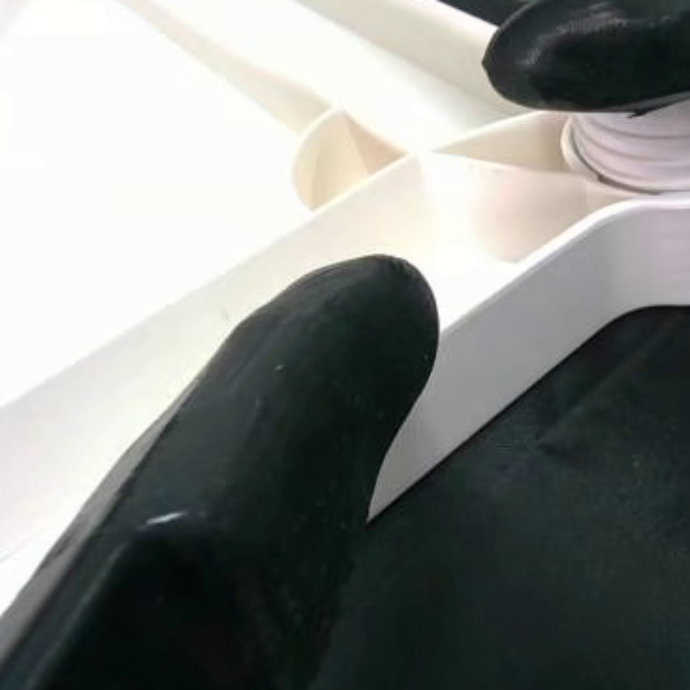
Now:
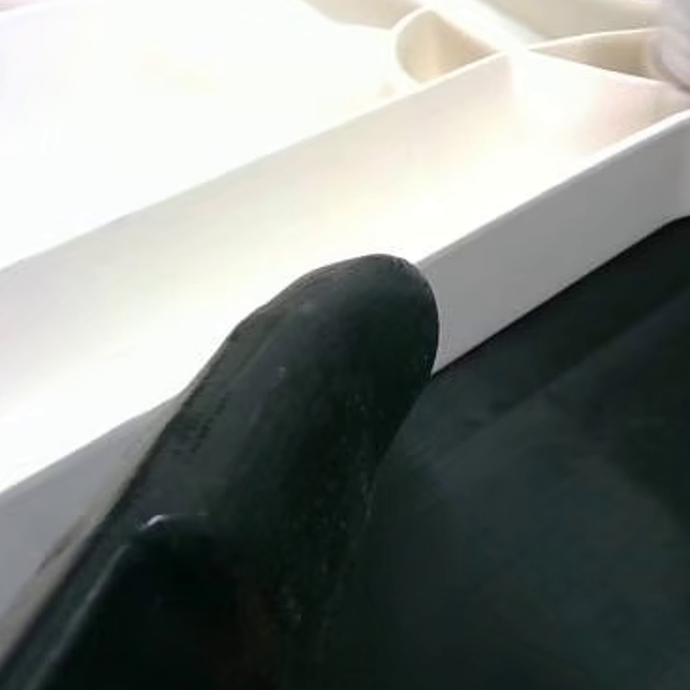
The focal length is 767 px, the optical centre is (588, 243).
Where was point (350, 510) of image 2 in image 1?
on the gripper
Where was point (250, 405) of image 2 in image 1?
on the gripper
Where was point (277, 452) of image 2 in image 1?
on the gripper
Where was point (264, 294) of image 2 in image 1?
hidden
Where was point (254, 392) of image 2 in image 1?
on the gripper
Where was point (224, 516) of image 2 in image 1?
on the gripper
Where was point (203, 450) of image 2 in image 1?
on the gripper
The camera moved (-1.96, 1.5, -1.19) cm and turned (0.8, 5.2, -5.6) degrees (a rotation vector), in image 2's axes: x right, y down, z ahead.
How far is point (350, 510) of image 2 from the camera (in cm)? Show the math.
Match in image 1: it moves with the camera, so can't triangulate
Depth by eye ≈ 6.5 cm
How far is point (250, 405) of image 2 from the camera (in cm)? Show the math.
Match in image 1: it moves with the camera, so can't triangulate
Depth by eye ≈ 5.3 cm
